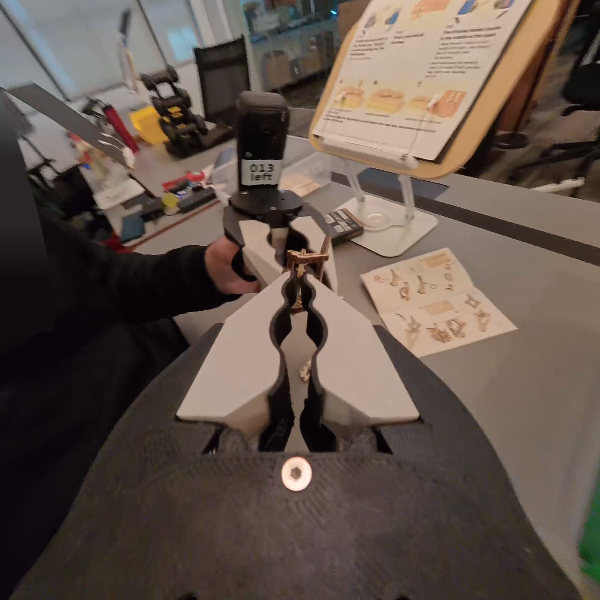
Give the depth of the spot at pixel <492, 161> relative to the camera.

~1.91 meters

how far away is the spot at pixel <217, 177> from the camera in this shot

~0.73 meters

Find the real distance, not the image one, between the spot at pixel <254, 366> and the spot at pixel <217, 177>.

~0.79 meters

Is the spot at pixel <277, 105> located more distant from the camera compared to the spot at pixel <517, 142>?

No

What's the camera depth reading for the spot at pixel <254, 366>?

~0.08 meters

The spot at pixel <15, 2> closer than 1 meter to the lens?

No

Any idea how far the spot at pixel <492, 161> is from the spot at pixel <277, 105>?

~2.43 meters

